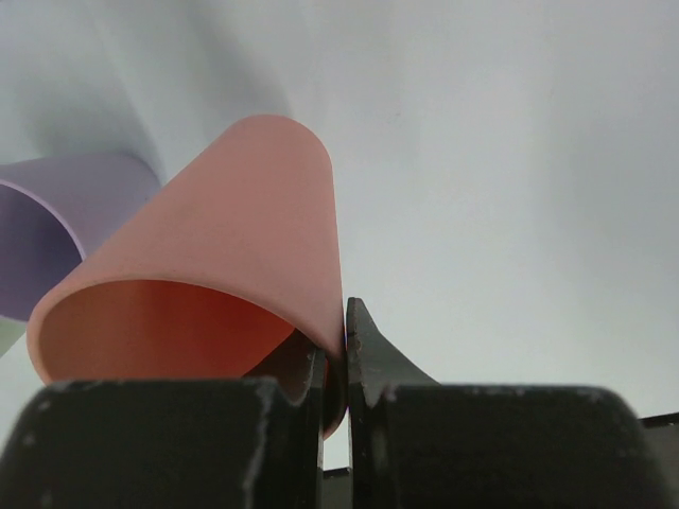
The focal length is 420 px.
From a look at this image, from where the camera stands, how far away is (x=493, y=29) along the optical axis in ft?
0.750

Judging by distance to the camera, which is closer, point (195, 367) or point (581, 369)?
point (195, 367)

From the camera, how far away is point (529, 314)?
309mm

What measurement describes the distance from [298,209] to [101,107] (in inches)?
8.29

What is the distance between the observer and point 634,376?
33.0 cm

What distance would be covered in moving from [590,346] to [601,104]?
0.595 feet

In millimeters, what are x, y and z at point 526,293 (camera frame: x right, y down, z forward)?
(134, 26, 301)

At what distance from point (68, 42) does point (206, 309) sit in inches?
8.15

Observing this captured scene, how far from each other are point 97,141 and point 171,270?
0.785ft

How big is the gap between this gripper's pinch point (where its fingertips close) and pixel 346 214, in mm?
141

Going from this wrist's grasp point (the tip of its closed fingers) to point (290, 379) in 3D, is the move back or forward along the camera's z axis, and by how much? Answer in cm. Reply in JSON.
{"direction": "back", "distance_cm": 7.2}

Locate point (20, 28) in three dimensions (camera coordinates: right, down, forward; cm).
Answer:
(-19.0, -13.5, 24.3)

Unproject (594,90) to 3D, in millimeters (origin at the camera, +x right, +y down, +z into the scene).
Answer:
(147, -98, 239)

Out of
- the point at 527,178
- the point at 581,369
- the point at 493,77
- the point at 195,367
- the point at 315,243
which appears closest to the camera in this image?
the point at 315,243

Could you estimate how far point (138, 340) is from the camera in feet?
0.431

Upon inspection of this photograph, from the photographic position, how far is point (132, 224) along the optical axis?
4.12 inches

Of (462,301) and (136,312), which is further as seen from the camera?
(462,301)

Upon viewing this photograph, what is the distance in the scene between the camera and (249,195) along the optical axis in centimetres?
11.8

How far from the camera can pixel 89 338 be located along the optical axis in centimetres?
11.6

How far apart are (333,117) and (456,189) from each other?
92 mm

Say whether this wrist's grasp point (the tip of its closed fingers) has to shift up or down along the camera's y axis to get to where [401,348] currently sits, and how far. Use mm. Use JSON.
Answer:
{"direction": "down", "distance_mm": 54}

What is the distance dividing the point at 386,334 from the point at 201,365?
202mm

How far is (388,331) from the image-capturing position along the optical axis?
323 millimetres

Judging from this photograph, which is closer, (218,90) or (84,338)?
(84,338)

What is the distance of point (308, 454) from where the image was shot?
0.059 metres

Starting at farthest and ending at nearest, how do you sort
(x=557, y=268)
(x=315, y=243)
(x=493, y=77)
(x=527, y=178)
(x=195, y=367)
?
(x=557, y=268)
(x=527, y=178)
(x=493, y=77)
(x=195, y=367)
(x=315, y=243)

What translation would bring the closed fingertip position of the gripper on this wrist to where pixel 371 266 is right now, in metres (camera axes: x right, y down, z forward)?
(0.023, -0.011, 0.150)
